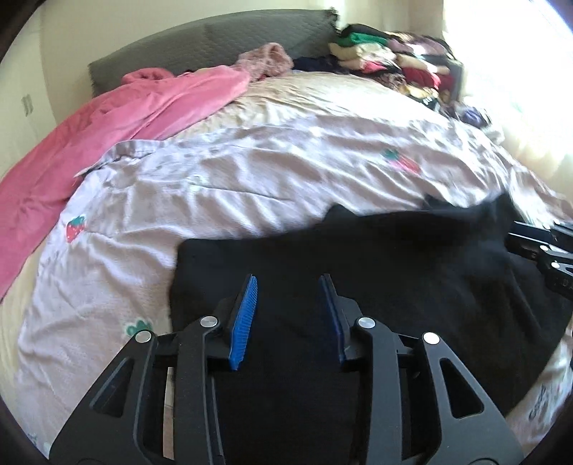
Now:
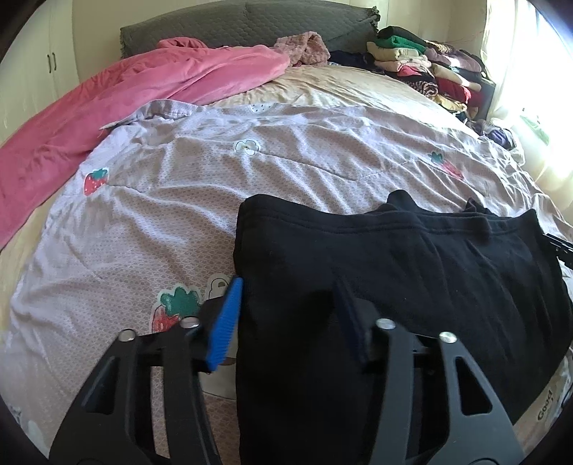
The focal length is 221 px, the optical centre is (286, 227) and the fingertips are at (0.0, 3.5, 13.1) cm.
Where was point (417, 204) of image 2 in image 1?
[356, 212]
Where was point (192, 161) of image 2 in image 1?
[148, 204]
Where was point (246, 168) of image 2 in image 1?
[191, 205]
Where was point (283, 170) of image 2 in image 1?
[221, 203]
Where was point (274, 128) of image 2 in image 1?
[218, 159]
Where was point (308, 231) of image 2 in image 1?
[227, 262]
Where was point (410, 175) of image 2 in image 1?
[355, 182]
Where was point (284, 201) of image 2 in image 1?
[208, 239]
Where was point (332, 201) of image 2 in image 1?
[265, 226]
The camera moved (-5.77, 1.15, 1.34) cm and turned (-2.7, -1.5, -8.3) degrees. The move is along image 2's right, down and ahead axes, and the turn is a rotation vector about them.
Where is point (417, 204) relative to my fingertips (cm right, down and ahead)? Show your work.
In image 1: (356, 212)
Lens distortion: too large to triangulate
Depth by eye: about 22.0 cm
Right of the camera: about 15.1 cm
Down from the camera: about -2.7 cm
Offset = (right, down, depth) - fingertips = (15.1, -2.7, 22.0) - (0.0, 3.5, 13.1) = (15.1, -6.2, 8.9) cm
If I closed now, would that point be between the fingertips? no
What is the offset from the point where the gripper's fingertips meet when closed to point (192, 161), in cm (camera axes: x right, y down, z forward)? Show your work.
In image 1: (148, 204)
Lens distortion: too large to triangulate
Depth by eye: about 24.4 cm
Right of the camera: about -11.5 cm
Down from the camera: about -8.1 cm
Offset = (right, down, depth) - fingertips = (-11.5, -8.1, 24.4) - (0.0, 3.5, 13.1) = (-11.5, -11.6, 11.3) cm
If I closed now, would that point be between the fingertips? no
